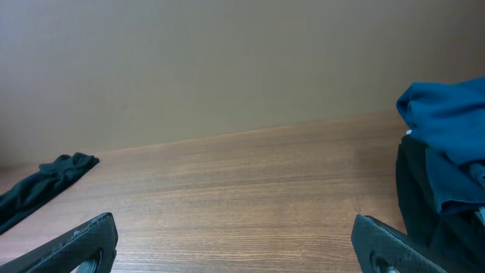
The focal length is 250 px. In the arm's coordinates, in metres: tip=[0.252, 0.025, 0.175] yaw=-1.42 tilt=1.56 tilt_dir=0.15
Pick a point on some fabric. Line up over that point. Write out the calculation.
Fabric: at (440, 108)
Spot straight below the gripper: below the image
Offset right in the image ≈ 0.224 m
Offset up in the image ≈ 0.202 m
Image right, in the arm's axes = (cos(yaw), sin(yaw)) = (cos(-1.42), sin(-1.42)) = (0.150, -0.989)
Image up, in the arm's axes = (-sin(yaw), cos(yaw)) = (0.989, 0.150)
Move = offset right × image right + offset up × image up = 0.224 × (0.150, -0.989) + 0.202 × (0.989, 0.150) = (0.233, -0.191) m
Goal = tip + move = (0.252, 0.025) + (0.233, -0.191) = (0.485, -0.166) m
Length of the move = √(0.233² + (-0.191)²) = 0.301 m
Already lined up (within 0.02 m)? 0.301 ≥ 0.02, so no
